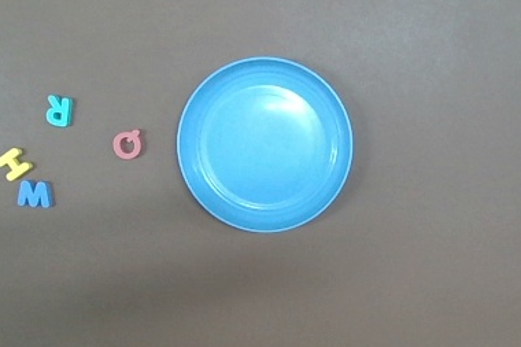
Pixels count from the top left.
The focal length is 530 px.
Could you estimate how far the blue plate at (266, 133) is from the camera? approx. 24.0 inches
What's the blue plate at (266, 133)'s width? approx. 7.7 inches
